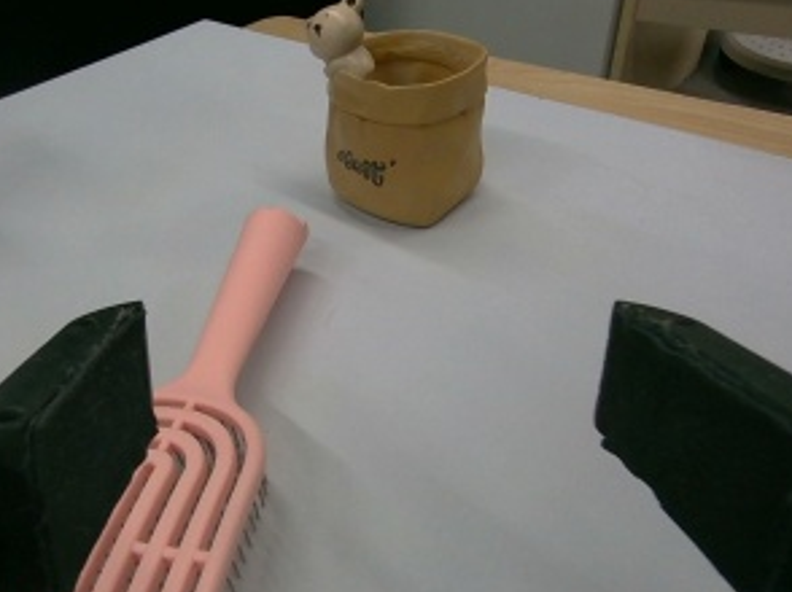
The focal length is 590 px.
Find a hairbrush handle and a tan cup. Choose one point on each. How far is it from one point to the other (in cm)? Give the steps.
Hairbrush handle: pixel (273, 235), depth ≈ 26.2 cm
Tan cup: pixel (405, 114), depth ≈ 26.3 cm
Difference across the image ≈ 8.1 cm
Depth difference = 26.3 - 26.2 = 0.1 cm
Total distance = sqrt(difference across the image^2 + depth difference^2) = sqrt(8.1^2 + 0.1^2) = 8.1 cm
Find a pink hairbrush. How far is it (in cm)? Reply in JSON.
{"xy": [157, 566], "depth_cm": 15.2}
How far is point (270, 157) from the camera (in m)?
0.388
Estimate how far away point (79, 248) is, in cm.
33.3
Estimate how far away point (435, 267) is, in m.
0.280
